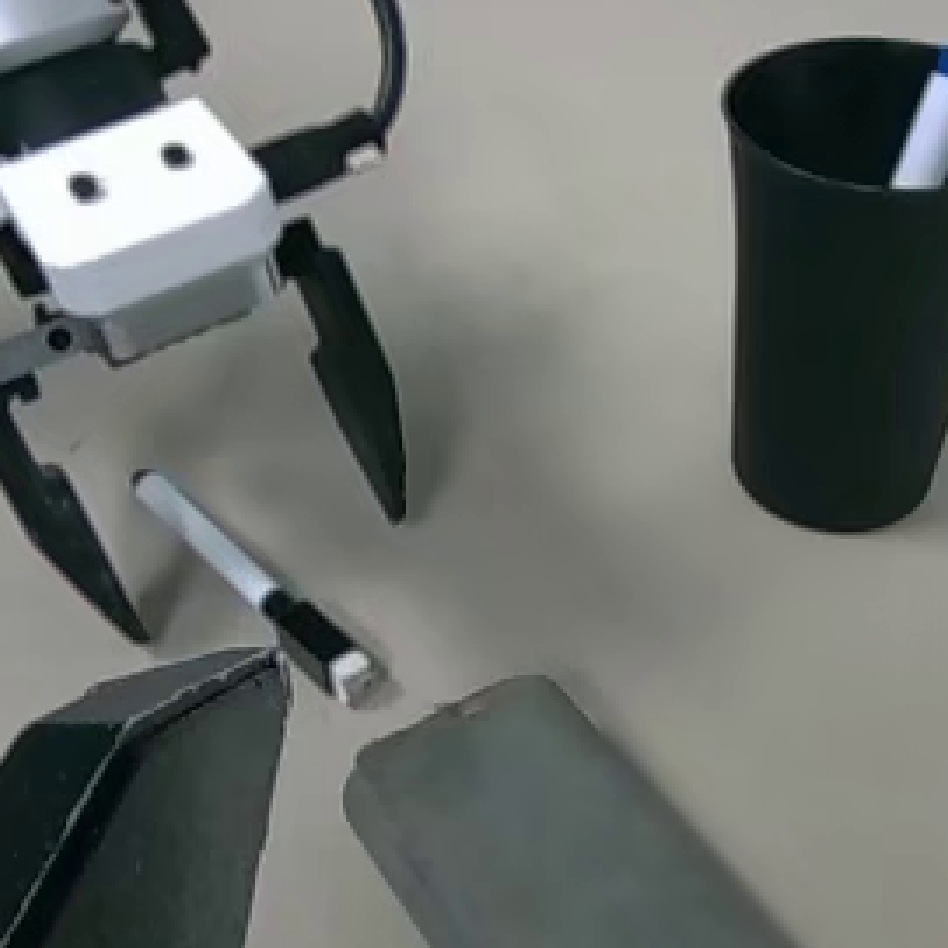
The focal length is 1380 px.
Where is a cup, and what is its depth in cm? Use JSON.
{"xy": [862, 281], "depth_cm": 32.9}
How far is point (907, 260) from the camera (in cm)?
32.5
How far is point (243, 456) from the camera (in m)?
0.39
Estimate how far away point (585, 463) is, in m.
0.39
